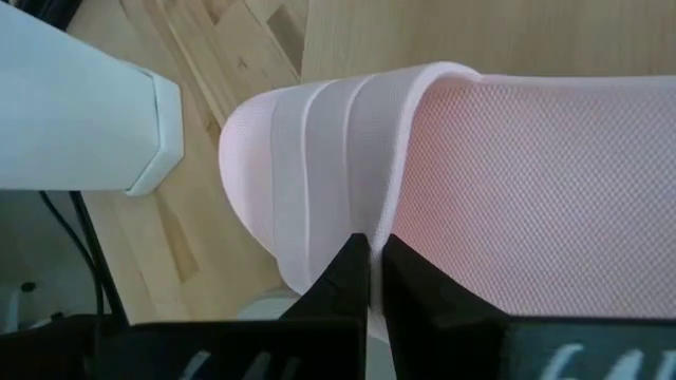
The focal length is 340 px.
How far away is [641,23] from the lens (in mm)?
132

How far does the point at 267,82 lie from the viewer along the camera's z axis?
0.27 m

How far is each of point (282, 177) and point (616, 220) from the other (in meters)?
0.12

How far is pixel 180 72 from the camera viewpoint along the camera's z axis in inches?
12.38

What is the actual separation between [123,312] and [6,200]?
2897 mm

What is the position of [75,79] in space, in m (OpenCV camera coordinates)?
(-0.186, -0.077, 0.234)

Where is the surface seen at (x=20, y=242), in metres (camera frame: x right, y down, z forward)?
(-2.180, 0.349, 2.282)

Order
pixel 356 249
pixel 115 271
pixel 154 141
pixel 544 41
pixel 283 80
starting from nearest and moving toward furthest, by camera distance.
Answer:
pixel 356 249
pixel 544 41
pixel 283 80
pixel 154 141
pixel 115 271

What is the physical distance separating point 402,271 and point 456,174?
6.1 centimetres

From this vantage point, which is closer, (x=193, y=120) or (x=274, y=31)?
(x=274, y=31)

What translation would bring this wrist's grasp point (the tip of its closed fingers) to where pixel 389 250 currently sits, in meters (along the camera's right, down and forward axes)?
(0.002, -0.002, -0.018)

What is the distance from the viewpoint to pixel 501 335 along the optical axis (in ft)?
0.12

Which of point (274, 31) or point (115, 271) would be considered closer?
point (274, 31)

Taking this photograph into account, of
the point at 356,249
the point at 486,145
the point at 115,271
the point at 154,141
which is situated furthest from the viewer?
the point at 115,271

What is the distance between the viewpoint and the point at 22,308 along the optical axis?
2278 mm

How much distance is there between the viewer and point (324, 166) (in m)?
0.13

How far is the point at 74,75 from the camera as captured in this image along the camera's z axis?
23.4cm

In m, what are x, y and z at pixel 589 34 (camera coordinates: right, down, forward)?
(0.102, -0.065, 0.140)

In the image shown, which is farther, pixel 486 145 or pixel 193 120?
pixel 193 120

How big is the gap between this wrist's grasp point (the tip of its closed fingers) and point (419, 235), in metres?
0.03

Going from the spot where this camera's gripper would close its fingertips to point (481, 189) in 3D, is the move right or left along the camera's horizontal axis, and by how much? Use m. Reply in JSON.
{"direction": "right", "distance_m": 0.039}

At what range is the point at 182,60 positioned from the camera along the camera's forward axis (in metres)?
0.31

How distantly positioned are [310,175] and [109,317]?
36.3cm

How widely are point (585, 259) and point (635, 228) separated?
0.02 metres

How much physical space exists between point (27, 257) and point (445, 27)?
3.03m

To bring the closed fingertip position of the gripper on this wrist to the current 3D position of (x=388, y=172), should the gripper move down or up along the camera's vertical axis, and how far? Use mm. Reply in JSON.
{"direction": "up", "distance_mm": 24}

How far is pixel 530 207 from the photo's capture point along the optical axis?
0.12 m
